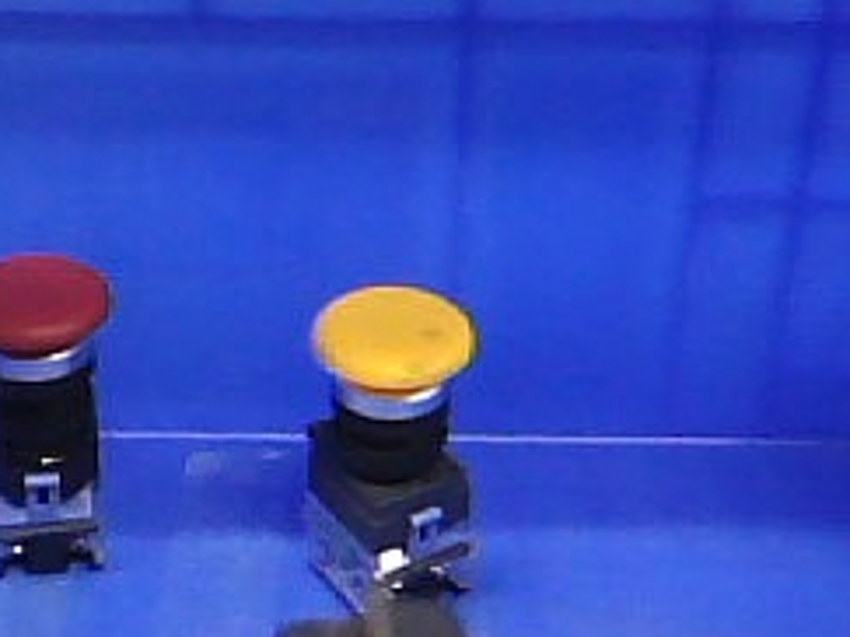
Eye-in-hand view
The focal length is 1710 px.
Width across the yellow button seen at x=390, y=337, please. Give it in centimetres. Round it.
A grasp on the yellow button seen at x=390, y=337 requires a jaw opening of about 4 cm.

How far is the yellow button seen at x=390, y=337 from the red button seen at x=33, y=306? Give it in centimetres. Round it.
Between the yellow button seen at x=390, y=337 and the red button seen at x=33, y=306, the distance is 9 cm.

